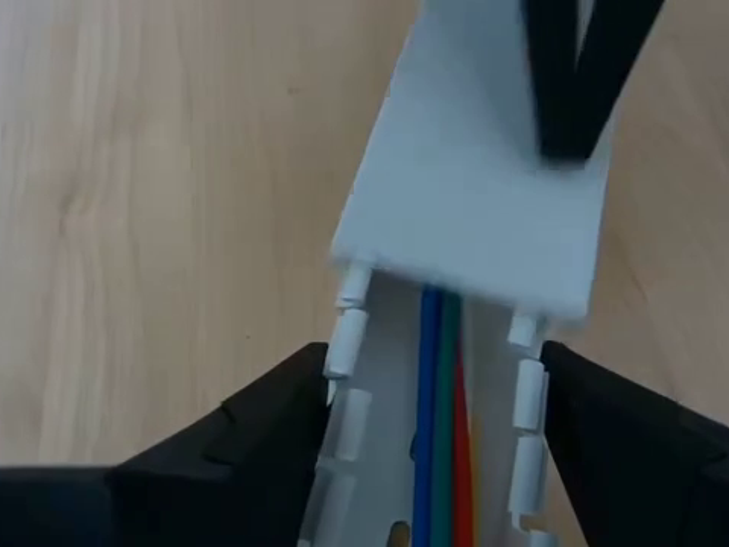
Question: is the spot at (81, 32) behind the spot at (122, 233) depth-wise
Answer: Yes.

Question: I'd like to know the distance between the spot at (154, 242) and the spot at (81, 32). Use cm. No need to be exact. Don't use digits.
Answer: Ten centimetres.

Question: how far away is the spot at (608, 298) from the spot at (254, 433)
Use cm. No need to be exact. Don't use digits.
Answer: Twelve centimetres.

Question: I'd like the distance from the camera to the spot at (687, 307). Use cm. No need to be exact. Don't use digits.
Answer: Fourteen centimetres.

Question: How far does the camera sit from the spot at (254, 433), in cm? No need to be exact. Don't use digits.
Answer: Seven centimetres.

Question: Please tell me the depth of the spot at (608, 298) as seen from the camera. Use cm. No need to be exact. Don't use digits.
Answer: Fourteen centimetres.

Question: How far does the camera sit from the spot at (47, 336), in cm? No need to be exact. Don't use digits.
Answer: Fifteen centimetres.

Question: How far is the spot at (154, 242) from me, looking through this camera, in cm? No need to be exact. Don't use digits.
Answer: Sixteen centimetres.

